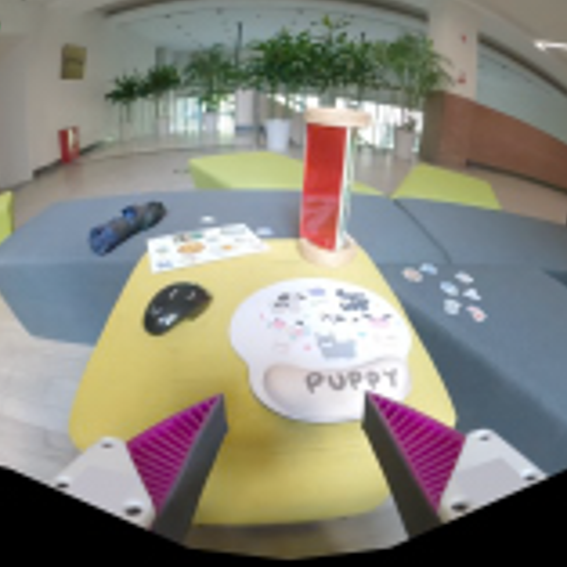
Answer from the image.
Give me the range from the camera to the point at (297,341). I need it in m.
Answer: ~0.364 m
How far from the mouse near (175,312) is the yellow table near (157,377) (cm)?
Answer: ~9.2 cm
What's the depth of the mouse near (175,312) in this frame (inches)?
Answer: ~14.8 in
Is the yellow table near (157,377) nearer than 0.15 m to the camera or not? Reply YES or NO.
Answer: NO
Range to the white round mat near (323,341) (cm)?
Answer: ~36.2 cm
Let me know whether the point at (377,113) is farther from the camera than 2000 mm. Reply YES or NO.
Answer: YES
